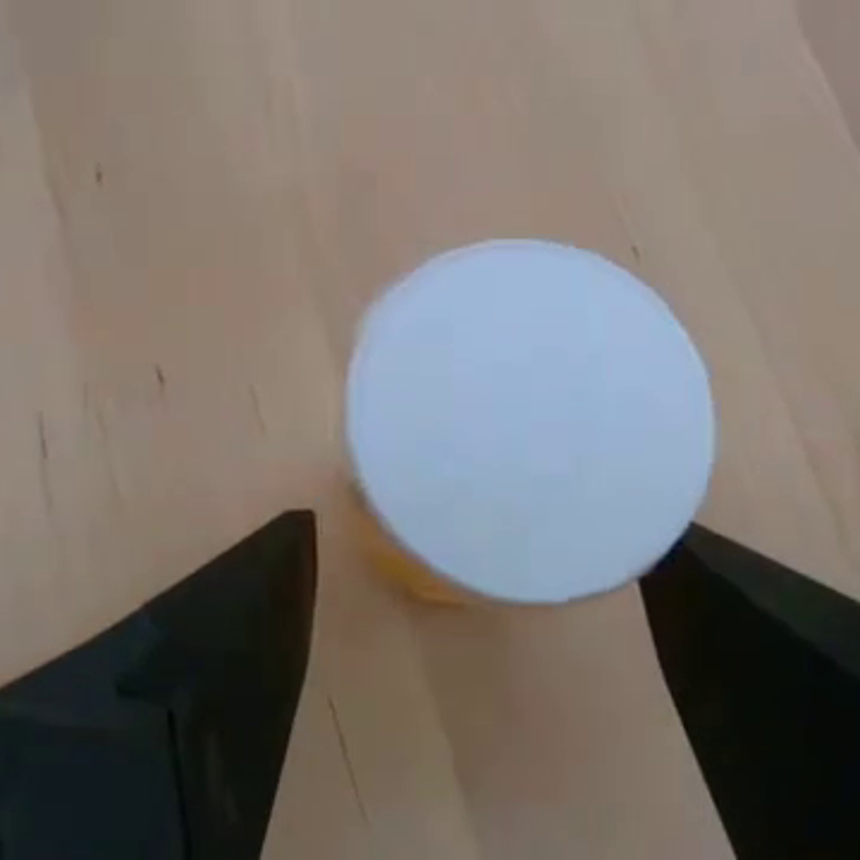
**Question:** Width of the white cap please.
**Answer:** 4.3 centimetres

